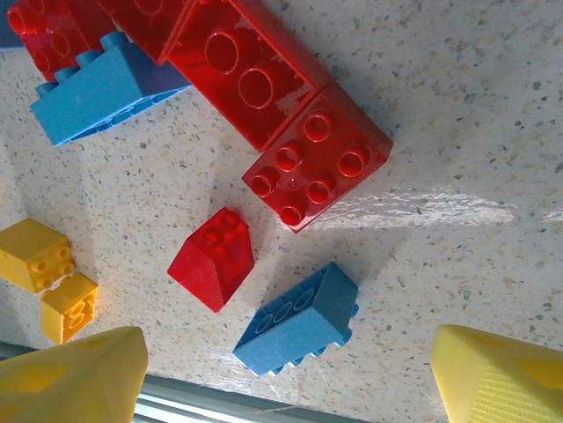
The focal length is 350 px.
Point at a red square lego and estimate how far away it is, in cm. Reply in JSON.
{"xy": [317, 168], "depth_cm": 12.1}
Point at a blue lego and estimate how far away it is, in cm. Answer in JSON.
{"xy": [299, 322], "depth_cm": 14.5}
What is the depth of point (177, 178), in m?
0.177
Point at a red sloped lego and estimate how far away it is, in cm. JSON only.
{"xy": [212, 257], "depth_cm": 15.0}
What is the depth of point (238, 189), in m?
0.165
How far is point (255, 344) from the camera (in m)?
0.164
